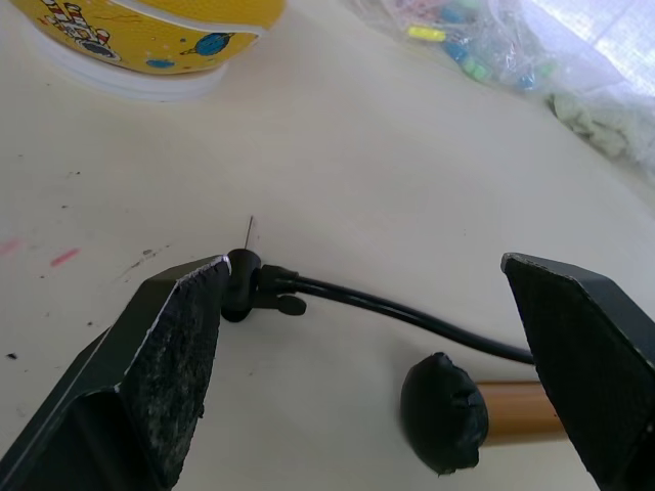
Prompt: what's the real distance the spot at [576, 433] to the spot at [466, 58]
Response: 480mm

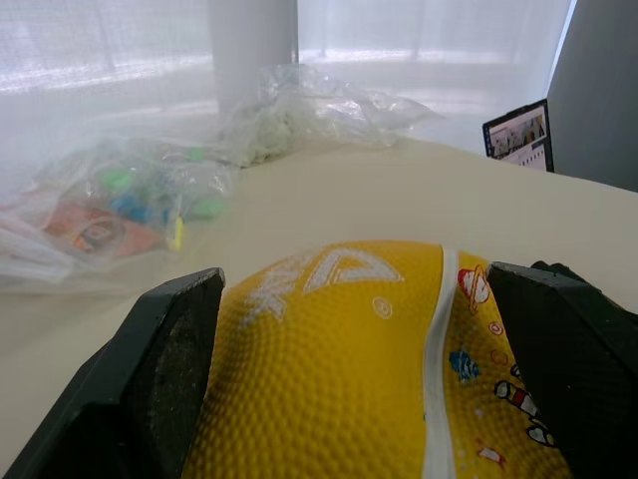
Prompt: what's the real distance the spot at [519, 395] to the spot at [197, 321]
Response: 73mm

